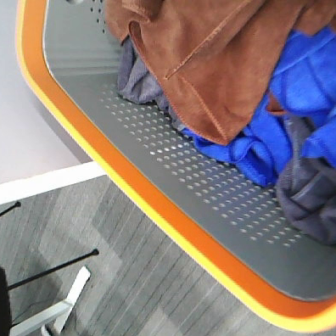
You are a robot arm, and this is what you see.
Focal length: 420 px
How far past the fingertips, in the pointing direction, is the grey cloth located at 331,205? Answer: ~0.21 m
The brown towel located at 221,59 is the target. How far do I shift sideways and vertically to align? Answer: 0.04 m right, 0.05 m up
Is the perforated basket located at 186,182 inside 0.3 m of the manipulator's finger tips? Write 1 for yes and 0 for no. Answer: 1
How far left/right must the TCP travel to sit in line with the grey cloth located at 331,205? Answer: 0.13 m right
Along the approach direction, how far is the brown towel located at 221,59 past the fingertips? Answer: ~0.27 m
